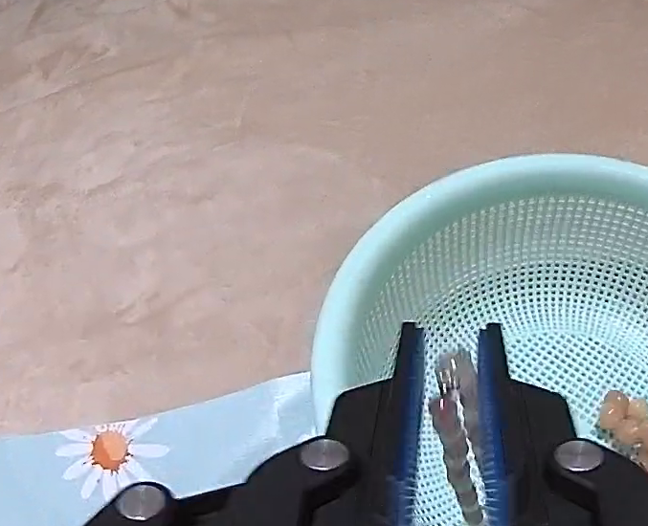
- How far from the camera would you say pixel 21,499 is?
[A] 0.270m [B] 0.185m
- A
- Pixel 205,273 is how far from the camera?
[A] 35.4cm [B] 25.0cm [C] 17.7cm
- A
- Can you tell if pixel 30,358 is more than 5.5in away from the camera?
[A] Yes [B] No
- A
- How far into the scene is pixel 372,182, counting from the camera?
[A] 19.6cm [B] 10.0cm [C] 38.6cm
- C
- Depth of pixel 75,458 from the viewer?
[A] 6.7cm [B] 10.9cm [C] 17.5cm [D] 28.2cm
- D
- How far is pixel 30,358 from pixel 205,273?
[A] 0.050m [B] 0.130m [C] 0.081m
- B
